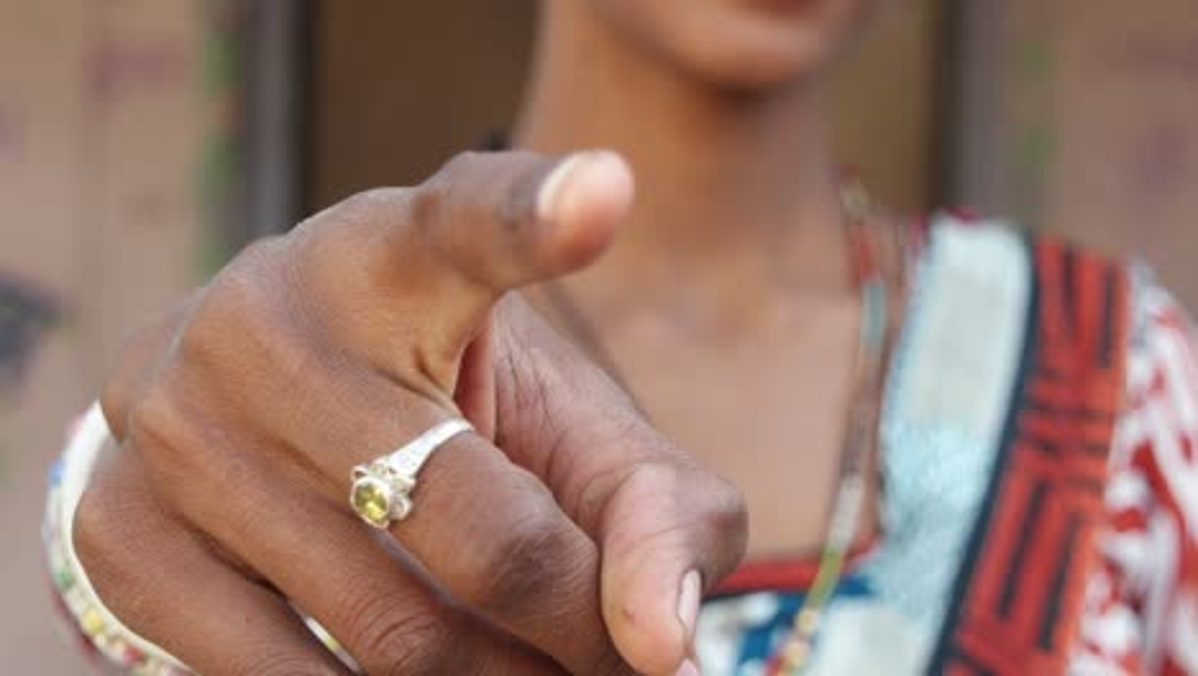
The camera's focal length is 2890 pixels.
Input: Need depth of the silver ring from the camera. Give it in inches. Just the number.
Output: 14.7
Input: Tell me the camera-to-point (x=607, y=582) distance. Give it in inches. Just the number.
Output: 14.8
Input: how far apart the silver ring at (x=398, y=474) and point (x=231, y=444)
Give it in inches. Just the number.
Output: 1.2
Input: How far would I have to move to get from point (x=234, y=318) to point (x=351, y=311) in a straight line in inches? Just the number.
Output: 0.7
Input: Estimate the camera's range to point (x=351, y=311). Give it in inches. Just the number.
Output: 15.0
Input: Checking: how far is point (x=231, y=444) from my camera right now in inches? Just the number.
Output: 15.5
